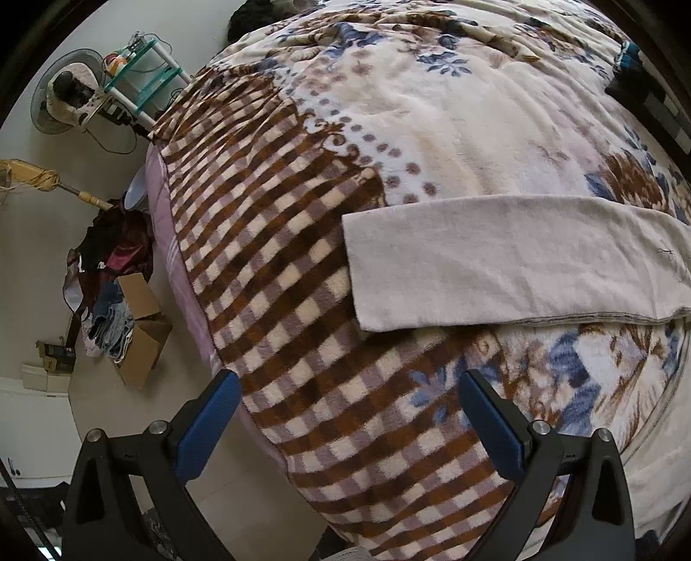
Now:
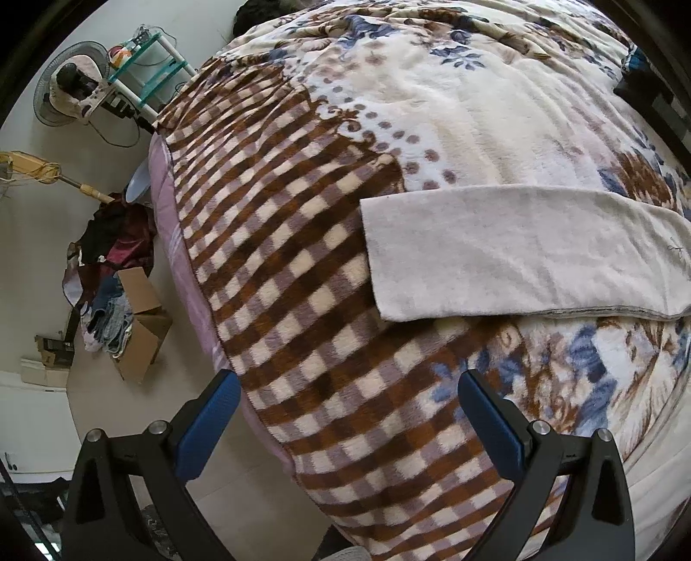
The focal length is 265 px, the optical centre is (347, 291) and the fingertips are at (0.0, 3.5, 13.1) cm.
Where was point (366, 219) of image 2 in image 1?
[347, 235]
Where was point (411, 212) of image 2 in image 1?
[390, 227]
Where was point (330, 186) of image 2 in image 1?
[315, 201]
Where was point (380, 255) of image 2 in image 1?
[360, 269]
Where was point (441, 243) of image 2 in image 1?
[418, 256]
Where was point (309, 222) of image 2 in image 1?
[295, 238]
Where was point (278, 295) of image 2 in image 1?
[268, 307]
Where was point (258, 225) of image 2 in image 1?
[248, 240]
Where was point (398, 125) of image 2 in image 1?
[381, 138]
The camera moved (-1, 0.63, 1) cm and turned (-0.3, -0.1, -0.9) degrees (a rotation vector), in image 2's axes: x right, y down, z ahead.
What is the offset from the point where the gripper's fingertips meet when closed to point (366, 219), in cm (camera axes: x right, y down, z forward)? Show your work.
Match in image 1: (347, 235)
Lens distortion: small
With the camera's turn undone = (347, 235) rotated by (0.3, 0.1, 0.9) degrees = (348, 234)
Shift in x = 348 − 366 = -18 px
Pixels from centre = 348 − 347 = 1 px
Depth = (focal length × move right − pixels from centre × move ahead) ÷ shift = (265 × (-1) − 1 × 1) ÷ (-18) = (-265 − 1) ÷ (-18) = -266 ÷ (-18) = 14.8 cm
Right of the camera = (x − centre x) × depth ÷ focal length = (366 − 347) × 14.8 ÷ 265 = 1.1 cm
Down from the camera = (y − centre y) × depth ÷ focal length = (219 − 291) × 14.8 ÷ 265 = -4.0 cm
Offset = (right, down, depth) − fingertips = (1.1, -4.0, 14.8) − (0.0, 3.5, 13.1) = (1.1, -7.5, 1.7) cm
Is that point where the fingertips would close? no
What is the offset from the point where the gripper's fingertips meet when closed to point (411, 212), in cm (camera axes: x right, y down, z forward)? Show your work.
Match in image 1: (390, 227)
Lens distortion: too large to triangulate
Depth by eye ≈ 14.2 cm
Right of the camera ≈ 3.7 cm
Down from the camera ≈ -4.5 cm
Offset = (right, down, depth) − fingertips = (3.7, -4.5, 14.2) − (0.0, 3.5, 13.1) = (3.7, -8.0, 1.1) cm
Is that point where the fingertips would close? no
